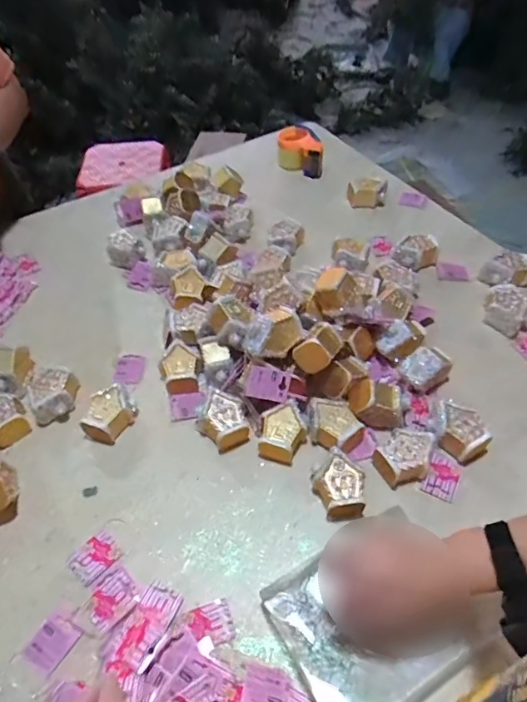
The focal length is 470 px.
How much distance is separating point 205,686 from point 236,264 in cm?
65.2

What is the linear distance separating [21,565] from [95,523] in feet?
0.33

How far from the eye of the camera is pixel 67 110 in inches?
80.81

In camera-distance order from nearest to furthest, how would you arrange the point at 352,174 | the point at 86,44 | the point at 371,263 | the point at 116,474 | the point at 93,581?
the point at 93,581 → the point at 116,474 → the point at 371,263 → the point at 352,174 → the point at 86,44

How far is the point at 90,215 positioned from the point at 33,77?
1332 millimetres

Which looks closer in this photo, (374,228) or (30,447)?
(30,447)

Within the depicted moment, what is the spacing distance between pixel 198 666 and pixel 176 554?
0.446 feet

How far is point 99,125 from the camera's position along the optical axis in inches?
83.16

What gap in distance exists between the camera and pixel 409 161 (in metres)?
2.44

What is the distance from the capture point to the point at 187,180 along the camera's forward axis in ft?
3.41

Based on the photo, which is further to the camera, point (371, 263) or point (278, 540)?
point (371, 263)

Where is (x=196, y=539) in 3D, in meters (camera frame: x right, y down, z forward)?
(-0.087, 0.247, 0.607)

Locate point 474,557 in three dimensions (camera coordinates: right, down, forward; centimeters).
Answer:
(19.6, 19.3, 43.3)

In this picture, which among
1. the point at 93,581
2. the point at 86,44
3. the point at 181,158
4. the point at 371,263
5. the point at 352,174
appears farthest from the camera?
the point at 181,158

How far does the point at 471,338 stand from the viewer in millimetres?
833

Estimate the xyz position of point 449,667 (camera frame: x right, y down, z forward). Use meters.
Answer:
(0.199, 0.339, 0.491)

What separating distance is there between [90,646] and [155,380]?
383 millimetres

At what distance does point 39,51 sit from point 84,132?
0.33 metres

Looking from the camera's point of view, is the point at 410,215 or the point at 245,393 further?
the point at 410,215

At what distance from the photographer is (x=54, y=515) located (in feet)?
2.08

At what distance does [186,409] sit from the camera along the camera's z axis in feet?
2.39

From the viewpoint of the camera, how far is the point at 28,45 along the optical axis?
6.175ft

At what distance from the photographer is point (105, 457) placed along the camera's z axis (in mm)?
689
